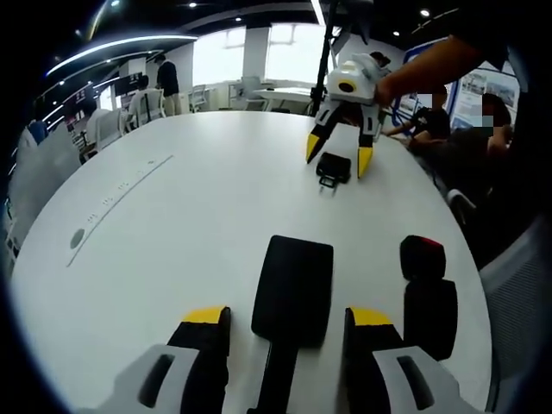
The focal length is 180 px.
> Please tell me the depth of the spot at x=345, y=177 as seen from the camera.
I'd estimate 0.249 m.
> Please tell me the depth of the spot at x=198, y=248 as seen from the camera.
I'd estimate 0.161 m.
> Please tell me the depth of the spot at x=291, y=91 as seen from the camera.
I'd estimate 1.608 m.
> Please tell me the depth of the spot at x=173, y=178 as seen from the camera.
I'd estimate 0.246 m.
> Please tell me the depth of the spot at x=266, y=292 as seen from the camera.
I'd estimate 0.107 m.
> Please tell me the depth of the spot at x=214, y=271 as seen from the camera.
I'd estimate 0.146 m.
